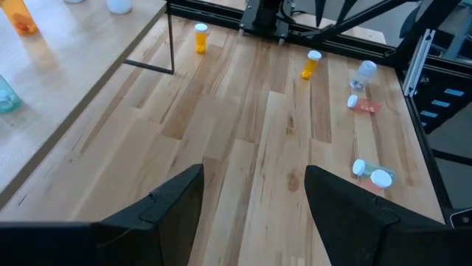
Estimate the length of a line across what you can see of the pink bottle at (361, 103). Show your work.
Actual size: about 7.2 cm
Edges: (347, 99), (378, 110)
Apparent size = sqrt((378 - 347)^2 + (110 - 99)^2) = 33 px
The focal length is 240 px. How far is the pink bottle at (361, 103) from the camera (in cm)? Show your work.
Distance = focal length * actual size / apparent size = 240 * 7.2 / 33 = 52.4 cm
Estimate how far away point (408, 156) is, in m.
0.450
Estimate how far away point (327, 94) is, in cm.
52.3
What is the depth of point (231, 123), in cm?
44.3
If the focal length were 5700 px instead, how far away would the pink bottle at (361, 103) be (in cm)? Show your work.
Distance = focal length * actual size / apparent size = 5700 * 7.2 / 33 = 1243.6 cm
